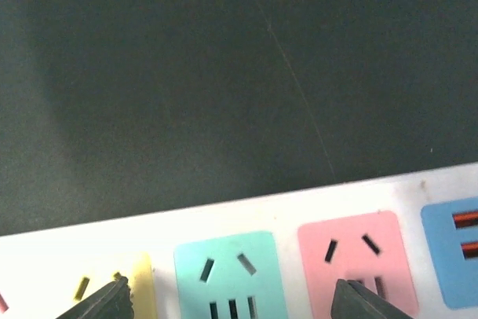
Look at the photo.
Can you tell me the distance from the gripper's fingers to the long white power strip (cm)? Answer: 0.6
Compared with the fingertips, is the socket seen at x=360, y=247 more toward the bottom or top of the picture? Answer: top
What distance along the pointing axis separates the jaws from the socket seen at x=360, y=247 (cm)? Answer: 1.1
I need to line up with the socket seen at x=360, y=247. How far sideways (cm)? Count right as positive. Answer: +4.2
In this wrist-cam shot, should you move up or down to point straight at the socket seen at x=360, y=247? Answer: up
